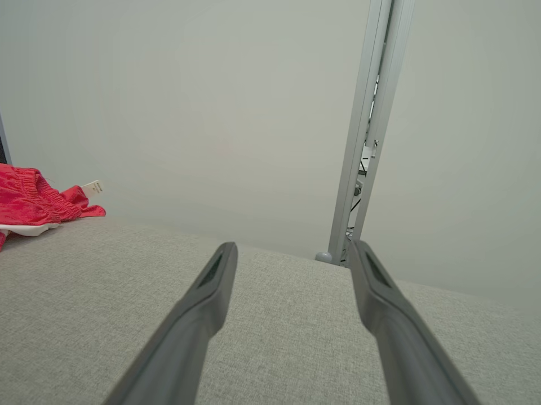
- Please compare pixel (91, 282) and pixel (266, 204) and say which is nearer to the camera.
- pixel (91, 282)
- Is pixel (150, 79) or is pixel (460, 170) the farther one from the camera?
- pixel (150, 79)
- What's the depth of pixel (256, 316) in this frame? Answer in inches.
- 9.0 in
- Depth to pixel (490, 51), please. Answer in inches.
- 17.5 in
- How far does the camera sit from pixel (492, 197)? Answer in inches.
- 19.4 in
